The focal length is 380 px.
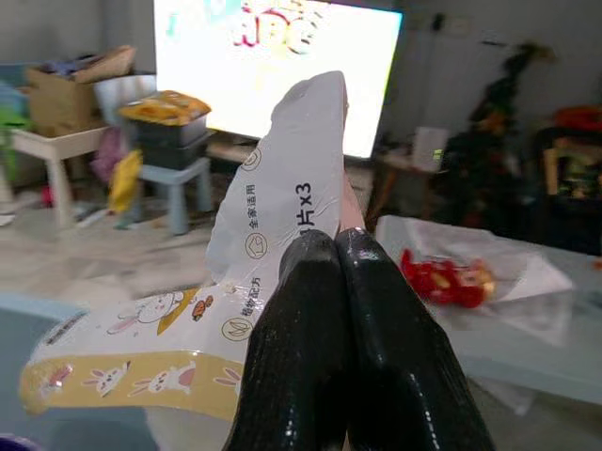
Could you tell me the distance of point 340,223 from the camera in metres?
0.115

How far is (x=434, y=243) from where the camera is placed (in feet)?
3.160

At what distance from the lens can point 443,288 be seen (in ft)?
2.489

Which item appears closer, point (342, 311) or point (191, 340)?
point (342, 311)

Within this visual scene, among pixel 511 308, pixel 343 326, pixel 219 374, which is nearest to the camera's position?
pixel 343 326

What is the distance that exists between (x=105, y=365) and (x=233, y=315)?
0.168 feet

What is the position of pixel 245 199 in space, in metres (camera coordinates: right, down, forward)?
(-0.020, -0.006, 0.138)

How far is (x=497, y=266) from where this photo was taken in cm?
90.1

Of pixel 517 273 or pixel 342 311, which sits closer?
pixel 342 311

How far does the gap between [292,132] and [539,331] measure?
2.741 feet

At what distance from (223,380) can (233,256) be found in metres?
0.042

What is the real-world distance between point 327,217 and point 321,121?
1.53 inches

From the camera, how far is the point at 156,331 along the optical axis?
134 millimetres

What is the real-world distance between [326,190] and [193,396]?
7.2 centimetres

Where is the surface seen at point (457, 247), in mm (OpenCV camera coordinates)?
(393, 76, 958)

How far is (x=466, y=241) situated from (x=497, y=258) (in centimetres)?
10.0

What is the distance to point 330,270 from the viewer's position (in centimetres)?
7.2

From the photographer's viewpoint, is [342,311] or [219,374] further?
[219,374]

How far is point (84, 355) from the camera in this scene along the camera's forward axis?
0.475 ft

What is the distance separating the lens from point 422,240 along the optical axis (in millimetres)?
977

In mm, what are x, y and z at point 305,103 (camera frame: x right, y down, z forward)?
(2, -43, 145)

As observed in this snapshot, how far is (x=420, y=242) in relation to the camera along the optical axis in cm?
95.9

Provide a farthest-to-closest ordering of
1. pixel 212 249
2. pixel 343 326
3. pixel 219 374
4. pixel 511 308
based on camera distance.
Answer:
pixel 511 308
pixel 212 249
pixel 219 374
pixel 343 326
